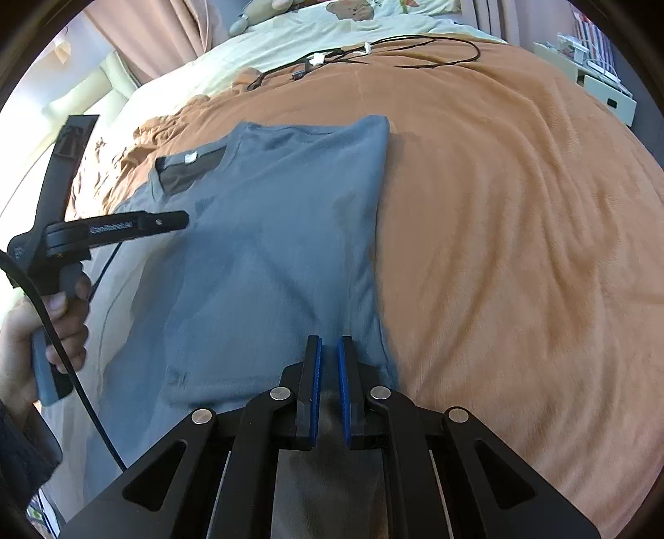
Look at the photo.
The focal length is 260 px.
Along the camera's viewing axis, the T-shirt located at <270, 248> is 17.4 centimetres out.
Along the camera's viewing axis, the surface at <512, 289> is 12.0 centimetres out.
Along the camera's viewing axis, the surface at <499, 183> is 14.6 centimetres out.
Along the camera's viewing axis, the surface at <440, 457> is 6.4 centimetres out.
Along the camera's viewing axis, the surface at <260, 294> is 15.8 centimetres out.
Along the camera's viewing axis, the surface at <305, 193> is 19.0 centimetres out.
